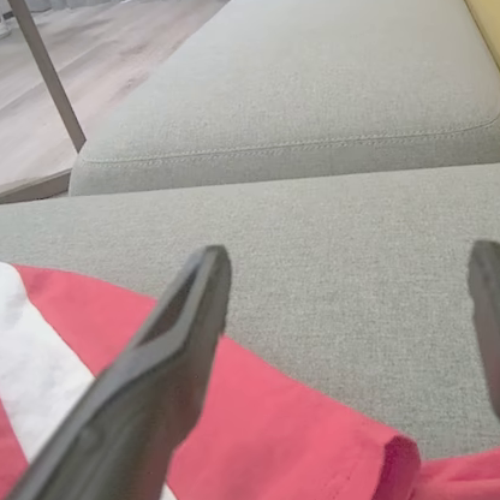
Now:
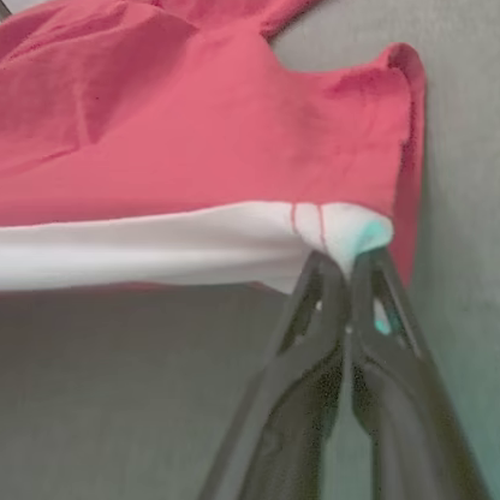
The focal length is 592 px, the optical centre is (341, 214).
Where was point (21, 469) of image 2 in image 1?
out of view
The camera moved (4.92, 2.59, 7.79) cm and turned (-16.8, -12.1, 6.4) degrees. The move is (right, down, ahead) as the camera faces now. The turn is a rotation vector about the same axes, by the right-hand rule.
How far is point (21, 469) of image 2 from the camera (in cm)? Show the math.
Same point in image 1: out of view, so can't triangulate
Estimated depth ≈ 17.9 cm
